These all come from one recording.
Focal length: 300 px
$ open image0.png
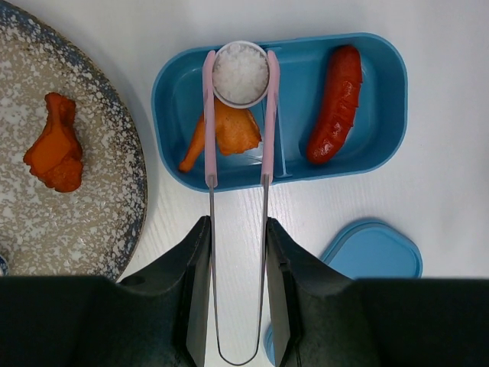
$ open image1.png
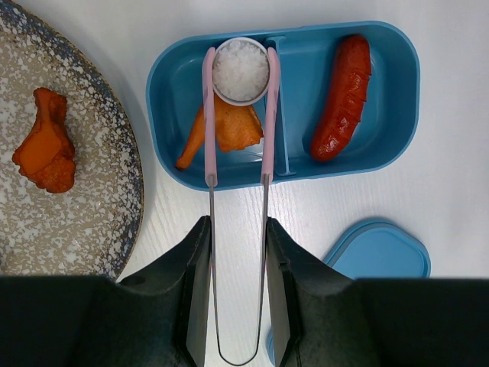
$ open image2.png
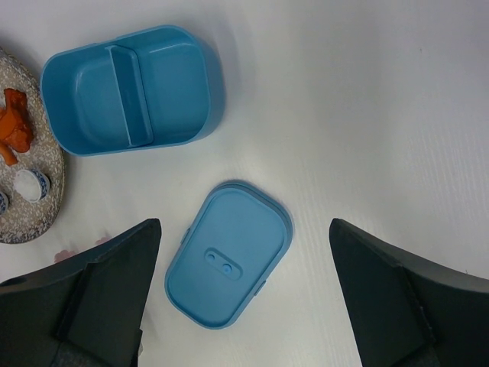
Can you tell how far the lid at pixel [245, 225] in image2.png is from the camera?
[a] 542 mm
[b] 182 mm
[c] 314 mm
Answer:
c
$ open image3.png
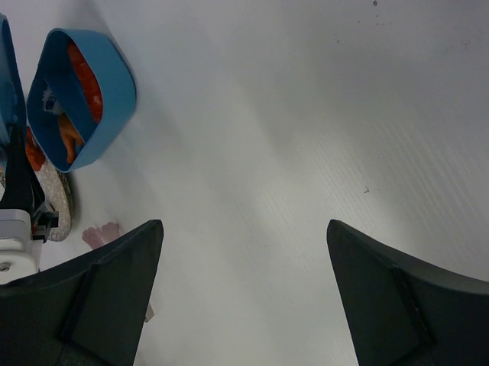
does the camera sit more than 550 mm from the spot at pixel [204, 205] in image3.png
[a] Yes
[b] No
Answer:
b
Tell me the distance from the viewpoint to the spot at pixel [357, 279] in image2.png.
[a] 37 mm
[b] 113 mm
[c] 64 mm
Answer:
b
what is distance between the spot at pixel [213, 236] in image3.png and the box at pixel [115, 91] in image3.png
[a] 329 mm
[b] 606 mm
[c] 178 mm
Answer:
c
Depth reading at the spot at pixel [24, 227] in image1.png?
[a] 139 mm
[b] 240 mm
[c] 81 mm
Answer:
b
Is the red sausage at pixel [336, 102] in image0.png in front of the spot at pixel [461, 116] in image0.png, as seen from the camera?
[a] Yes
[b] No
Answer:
a
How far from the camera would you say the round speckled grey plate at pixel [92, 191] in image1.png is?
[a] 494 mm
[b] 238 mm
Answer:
b
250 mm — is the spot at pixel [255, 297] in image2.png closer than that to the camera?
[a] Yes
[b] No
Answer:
b
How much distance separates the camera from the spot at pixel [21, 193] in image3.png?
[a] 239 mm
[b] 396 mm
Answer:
a
